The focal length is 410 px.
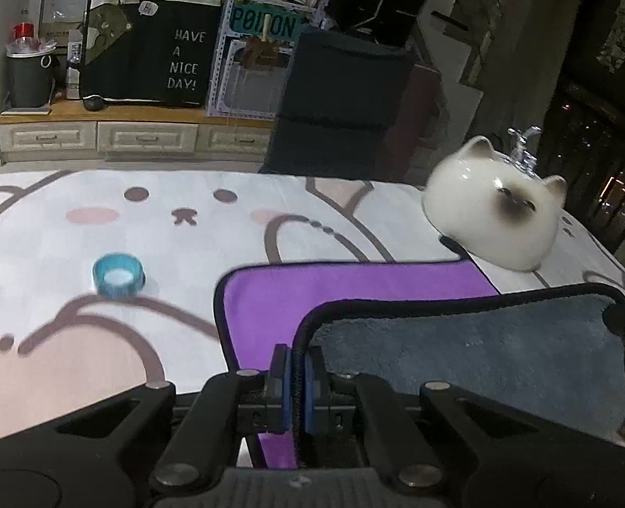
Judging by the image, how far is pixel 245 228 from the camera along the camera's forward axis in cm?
37.5

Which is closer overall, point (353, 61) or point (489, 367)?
point (489, 367)

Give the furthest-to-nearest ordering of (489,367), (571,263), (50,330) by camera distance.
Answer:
(571,263)
(50,330)
(489,367)

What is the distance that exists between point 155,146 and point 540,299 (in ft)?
6.202

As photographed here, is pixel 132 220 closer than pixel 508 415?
No

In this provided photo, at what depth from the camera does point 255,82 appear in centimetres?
181.2

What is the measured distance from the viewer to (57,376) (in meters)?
0.207

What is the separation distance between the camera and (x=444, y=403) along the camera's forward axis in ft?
0.282

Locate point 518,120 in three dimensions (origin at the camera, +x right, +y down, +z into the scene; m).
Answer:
(1.555, -1.001, 2.718)

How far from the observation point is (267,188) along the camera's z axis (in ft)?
1.437

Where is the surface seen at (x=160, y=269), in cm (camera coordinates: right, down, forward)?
(-11.8, 1.2, 30.5)

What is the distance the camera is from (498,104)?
2806 millimetres

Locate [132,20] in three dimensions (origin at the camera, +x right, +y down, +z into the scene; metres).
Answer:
(-0.780, -1.031, 1.475)

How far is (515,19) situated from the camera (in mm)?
2380

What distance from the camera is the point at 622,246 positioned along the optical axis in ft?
6.829

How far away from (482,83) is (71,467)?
2743mm

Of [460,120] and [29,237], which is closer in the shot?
[29,237]

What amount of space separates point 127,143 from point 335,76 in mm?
1176

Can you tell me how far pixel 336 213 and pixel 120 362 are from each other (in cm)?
27.7

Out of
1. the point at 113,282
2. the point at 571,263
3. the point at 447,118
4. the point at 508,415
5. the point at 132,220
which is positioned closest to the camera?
the point at 508,415

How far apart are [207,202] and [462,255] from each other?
0.281m

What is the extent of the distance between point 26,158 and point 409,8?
6.479ft

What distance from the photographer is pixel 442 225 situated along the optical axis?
0.469m
